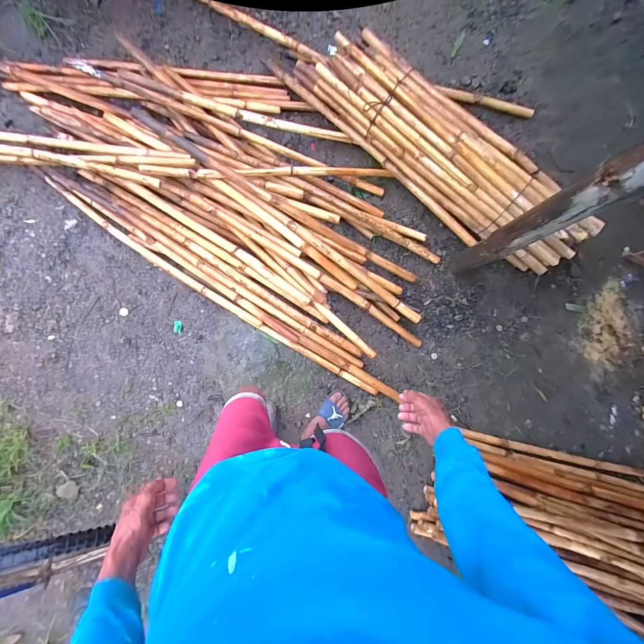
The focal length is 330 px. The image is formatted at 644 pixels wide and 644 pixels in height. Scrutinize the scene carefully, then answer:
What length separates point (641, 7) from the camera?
149.6 centimetres

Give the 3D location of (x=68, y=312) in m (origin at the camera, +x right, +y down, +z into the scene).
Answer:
(-0.974, -0.037, 1.250)

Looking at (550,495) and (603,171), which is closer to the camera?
(603,171)

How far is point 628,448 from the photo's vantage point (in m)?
1.383

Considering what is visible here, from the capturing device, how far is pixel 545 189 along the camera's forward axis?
1.132 m

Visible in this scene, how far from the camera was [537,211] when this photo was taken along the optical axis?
854 millimetres

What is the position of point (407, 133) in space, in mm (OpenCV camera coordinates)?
(310, -681, 1178)

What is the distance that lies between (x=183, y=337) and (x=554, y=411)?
154.7 cm

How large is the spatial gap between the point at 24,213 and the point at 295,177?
105.8 cm

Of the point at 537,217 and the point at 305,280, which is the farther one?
the point at 305,280

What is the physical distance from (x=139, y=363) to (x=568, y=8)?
2.497 m

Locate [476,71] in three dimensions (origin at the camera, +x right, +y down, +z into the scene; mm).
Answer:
(692, -1125, 1461)

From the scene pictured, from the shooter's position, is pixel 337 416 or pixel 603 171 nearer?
pixel 603 171

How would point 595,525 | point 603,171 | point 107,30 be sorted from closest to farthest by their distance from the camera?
point 603,171, point 595,525, point 107,30

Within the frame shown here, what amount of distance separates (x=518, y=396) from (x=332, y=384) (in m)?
0.774

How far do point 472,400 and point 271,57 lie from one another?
5.510 ft

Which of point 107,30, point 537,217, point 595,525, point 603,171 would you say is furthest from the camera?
point 107,30

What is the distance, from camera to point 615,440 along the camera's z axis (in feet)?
4.488

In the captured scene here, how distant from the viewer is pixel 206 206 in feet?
3.866

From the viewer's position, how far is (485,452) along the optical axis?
1.287 meters

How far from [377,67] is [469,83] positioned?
0.548m

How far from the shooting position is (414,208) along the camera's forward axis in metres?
1.367

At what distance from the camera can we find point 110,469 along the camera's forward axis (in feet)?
4.023
